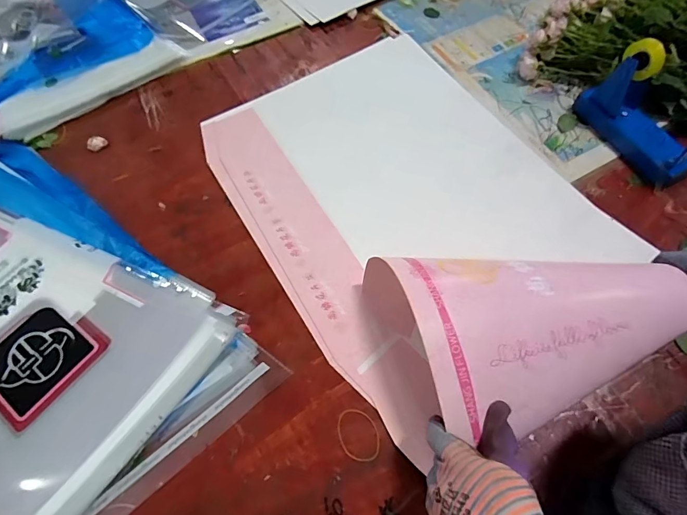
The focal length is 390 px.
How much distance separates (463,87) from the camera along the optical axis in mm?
714

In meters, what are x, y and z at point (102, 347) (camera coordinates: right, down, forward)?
(-0.304, 0.115, 0.508)

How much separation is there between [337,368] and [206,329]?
0.562ft

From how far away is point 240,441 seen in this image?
467mm

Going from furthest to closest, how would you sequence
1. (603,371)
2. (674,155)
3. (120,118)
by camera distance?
(120,118)
(674,155)
(603,371)

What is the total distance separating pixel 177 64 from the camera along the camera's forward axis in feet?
2.708

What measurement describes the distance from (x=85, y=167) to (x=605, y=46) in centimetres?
91.3

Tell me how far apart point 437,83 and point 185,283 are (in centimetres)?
55.4

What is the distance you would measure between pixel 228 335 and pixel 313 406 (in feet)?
0.453

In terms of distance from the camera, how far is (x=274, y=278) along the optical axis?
566 mm

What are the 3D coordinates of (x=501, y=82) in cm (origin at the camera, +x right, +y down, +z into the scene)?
(29.7, -32.9, 72.1)

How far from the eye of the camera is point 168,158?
0.702m

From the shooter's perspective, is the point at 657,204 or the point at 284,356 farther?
the point at 657,204

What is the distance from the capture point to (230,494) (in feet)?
1.454

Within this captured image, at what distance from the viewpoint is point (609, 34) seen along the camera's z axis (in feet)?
2.109

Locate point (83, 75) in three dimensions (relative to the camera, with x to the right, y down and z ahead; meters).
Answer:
(-0.506, -0.355, 0.784)

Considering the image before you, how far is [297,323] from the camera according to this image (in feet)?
1.746

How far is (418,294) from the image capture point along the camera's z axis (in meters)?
0.404

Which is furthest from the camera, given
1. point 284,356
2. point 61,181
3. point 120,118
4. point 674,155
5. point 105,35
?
point 105,35

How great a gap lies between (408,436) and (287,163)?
1.506 ft

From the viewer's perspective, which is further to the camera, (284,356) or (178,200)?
(178,200)

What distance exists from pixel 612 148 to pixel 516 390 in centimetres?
48.0
